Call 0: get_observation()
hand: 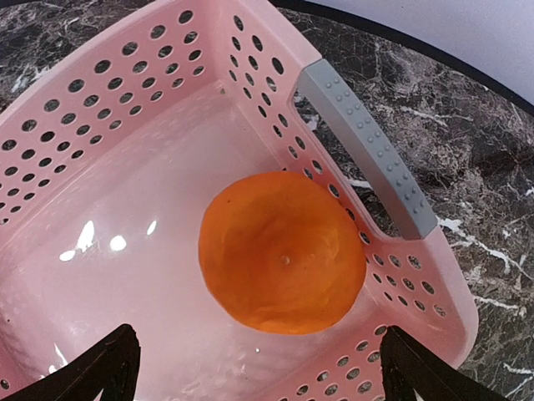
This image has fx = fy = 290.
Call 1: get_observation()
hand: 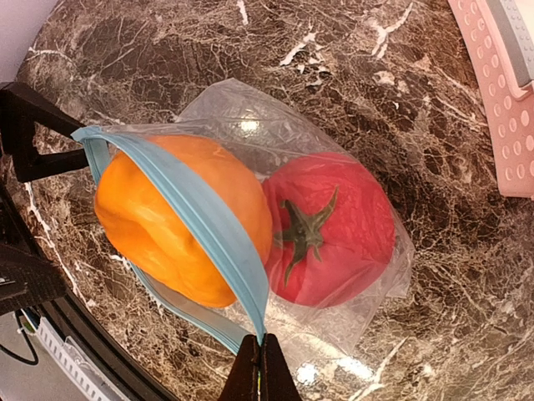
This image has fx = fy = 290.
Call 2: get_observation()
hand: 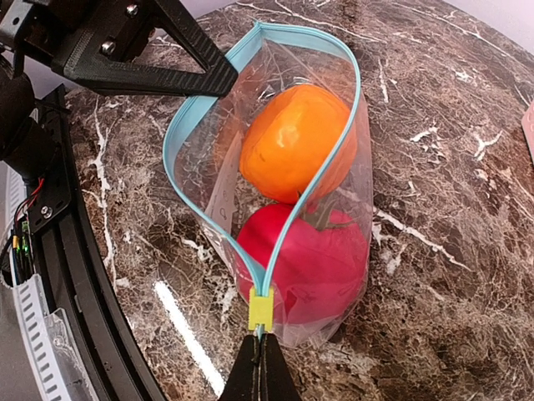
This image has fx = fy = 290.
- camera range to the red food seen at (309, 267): 129mm.
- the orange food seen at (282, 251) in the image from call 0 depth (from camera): 119mm.
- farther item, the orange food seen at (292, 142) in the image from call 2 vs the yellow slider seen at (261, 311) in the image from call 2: The orange food.
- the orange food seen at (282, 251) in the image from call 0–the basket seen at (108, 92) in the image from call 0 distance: 114mm.
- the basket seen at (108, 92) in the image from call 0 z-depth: 123mm.
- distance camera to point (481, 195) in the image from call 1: 163mm.
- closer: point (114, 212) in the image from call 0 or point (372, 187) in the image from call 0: Point (372, 187) in the image from call 0.
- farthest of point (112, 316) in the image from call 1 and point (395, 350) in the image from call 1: Point (112, 316) in the image from call 1.
